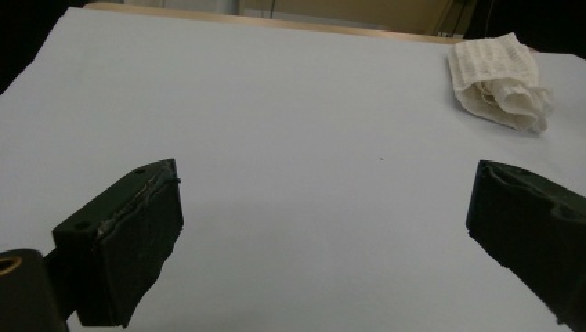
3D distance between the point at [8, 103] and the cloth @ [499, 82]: 15.4 inches
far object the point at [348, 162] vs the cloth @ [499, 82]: The cloth @ [499, 82]
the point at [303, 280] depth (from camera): 5.7 inches
